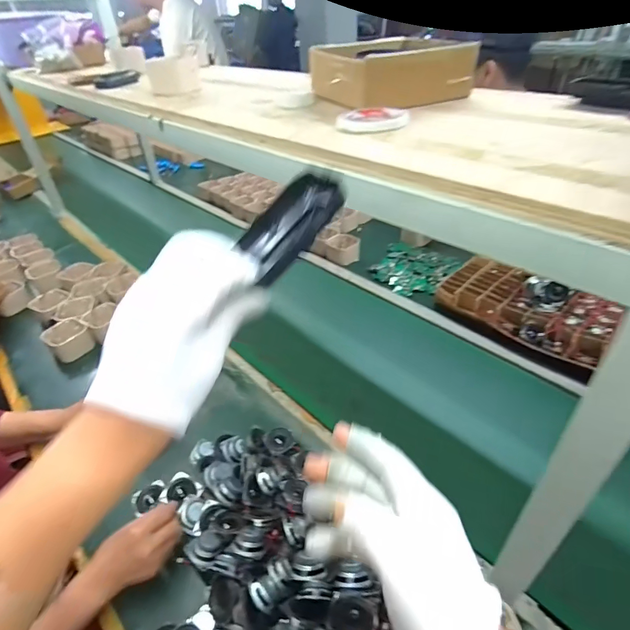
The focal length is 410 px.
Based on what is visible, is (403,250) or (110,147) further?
(110,147)

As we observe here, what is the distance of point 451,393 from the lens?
3.136ft

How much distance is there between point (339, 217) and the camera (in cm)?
135.4

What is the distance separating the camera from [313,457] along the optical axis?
0.993 ft

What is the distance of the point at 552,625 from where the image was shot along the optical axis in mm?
515

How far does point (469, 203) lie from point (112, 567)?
24.46 inches

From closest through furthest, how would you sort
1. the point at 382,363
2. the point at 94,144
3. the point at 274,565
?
the point at 274,565, the point at 382,363, the point at 94,144

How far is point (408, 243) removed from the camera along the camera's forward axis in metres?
1.292

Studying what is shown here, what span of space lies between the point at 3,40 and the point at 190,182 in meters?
0.845

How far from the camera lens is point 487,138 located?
0.447m

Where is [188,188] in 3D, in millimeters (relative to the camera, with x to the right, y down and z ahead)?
(-628, -631, 2022)

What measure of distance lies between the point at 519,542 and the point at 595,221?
1.169 feet

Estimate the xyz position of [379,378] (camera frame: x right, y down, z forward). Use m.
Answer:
(0.168, 0.166, 1.059)

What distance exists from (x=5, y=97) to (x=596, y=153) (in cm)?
183.3

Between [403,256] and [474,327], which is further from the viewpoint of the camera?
[403,256]

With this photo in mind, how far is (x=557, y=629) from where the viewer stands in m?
0.512

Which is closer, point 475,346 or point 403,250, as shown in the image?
point 475,346

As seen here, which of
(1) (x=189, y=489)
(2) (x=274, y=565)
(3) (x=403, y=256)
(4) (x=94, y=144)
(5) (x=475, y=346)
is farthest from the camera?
(4) (x=94, y=144)

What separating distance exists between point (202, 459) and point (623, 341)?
640mm

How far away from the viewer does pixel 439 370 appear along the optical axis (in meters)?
0.986

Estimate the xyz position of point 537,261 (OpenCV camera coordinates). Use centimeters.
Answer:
(17.9, -4.3, 32.6)

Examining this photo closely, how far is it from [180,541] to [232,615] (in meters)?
0.163

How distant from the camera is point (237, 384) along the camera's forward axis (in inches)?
33.70
